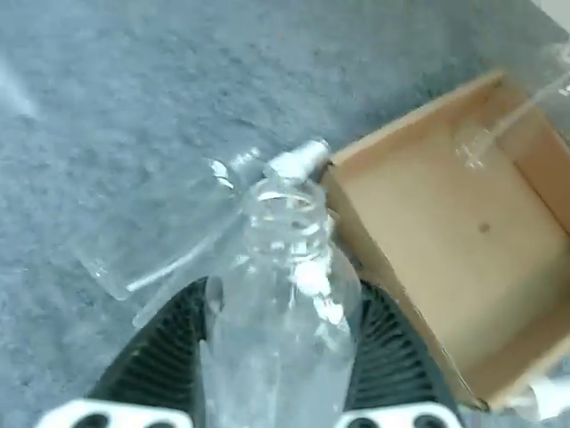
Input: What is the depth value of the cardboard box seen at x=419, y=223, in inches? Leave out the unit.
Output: 10.6
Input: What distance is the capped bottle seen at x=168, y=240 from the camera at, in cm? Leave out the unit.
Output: 23.6
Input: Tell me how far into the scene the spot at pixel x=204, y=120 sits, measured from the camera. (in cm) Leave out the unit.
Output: 26.5
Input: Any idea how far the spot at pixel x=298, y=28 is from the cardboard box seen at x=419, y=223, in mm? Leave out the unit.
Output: 168
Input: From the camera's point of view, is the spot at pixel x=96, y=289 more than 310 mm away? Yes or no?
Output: No
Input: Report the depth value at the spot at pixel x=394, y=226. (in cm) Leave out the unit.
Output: 26.4
